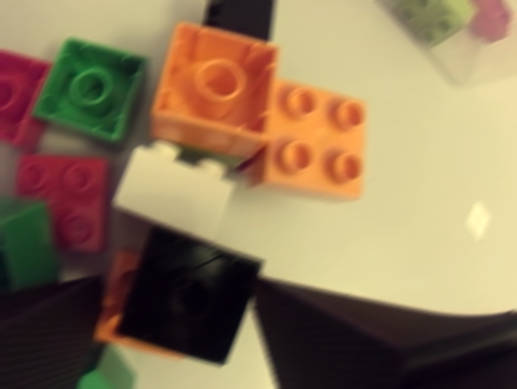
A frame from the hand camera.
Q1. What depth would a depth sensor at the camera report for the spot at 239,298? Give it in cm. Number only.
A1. 10.4

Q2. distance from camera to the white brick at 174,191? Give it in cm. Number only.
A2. 10.3

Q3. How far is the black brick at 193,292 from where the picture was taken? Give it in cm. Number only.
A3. 10.1

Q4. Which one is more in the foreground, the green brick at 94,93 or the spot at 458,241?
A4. green brick at 94,93

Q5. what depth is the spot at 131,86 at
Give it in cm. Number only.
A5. 12.1

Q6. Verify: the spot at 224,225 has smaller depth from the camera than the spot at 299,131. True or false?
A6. False.

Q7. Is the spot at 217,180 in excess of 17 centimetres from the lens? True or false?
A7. False.

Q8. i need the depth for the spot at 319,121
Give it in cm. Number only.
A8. 10.5

